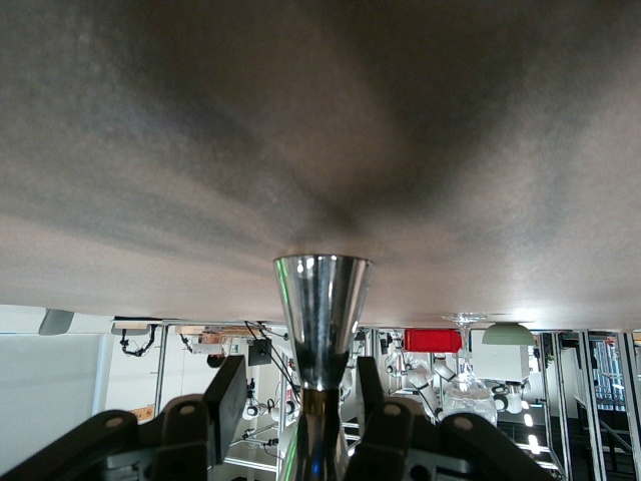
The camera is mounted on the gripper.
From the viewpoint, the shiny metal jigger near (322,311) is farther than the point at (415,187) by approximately 0.06 m.
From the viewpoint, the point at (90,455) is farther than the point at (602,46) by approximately 0.06 m.
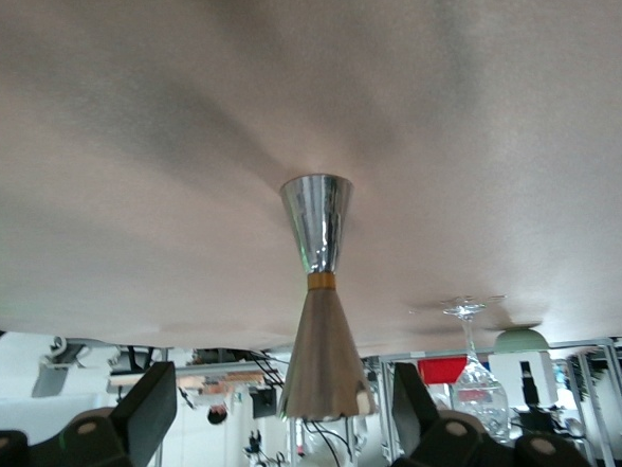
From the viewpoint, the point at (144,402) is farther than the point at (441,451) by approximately 0.03 m.
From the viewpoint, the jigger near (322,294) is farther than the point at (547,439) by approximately 0.10 m.
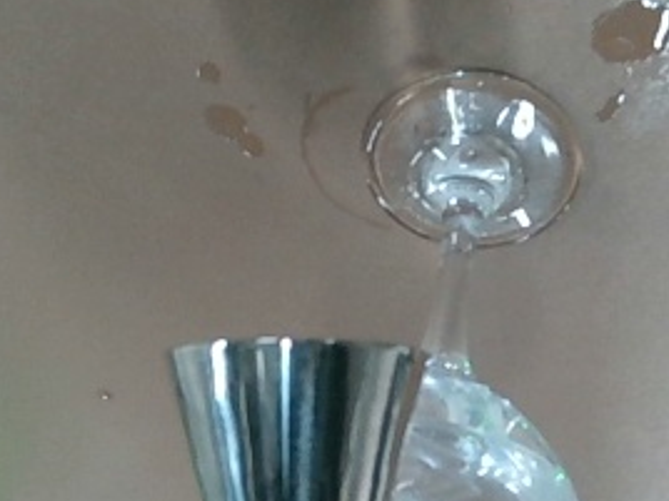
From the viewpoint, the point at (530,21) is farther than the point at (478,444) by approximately 0.06 m.
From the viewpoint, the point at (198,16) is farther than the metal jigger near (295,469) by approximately 0.16 m.
